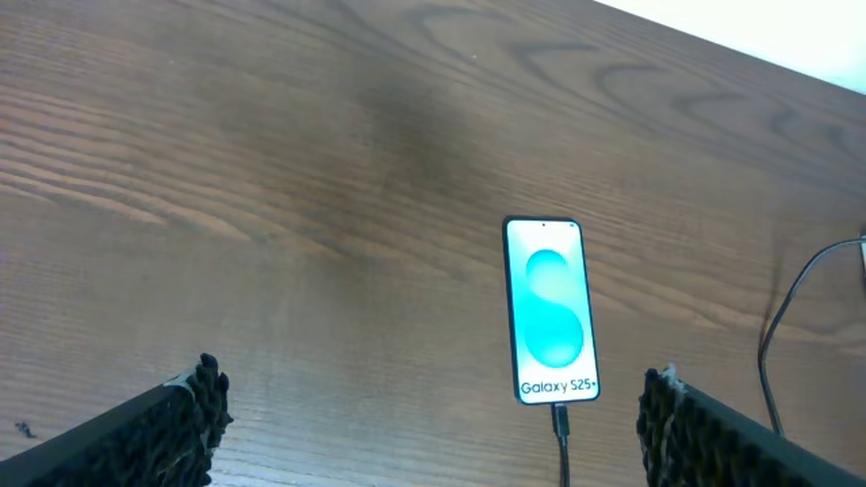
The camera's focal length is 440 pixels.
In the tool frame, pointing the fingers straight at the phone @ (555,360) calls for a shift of 10.0 cm right and 17.7 cm down.
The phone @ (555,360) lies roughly 29.8 cm from the fingertips.
